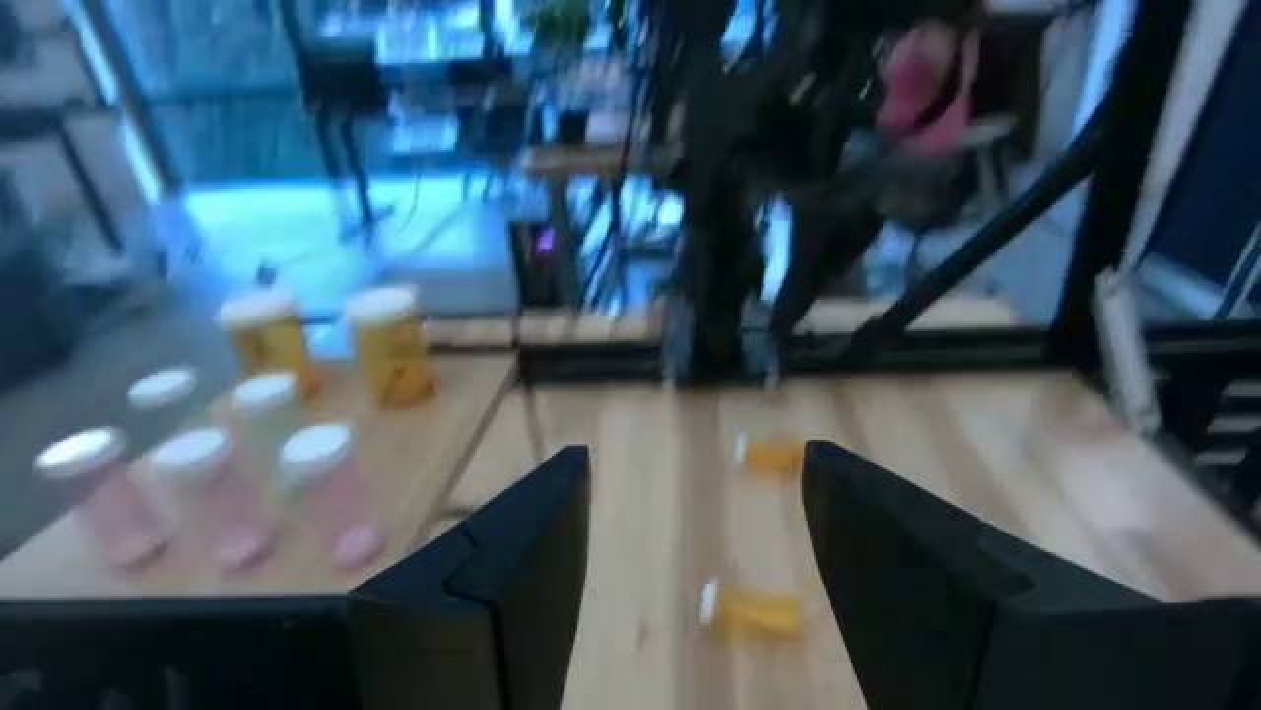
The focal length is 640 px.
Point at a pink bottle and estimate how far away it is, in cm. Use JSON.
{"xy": [81, 462], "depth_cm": 26.0}
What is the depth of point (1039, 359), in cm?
65.9
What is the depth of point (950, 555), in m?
0.07
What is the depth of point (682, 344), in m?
0.70
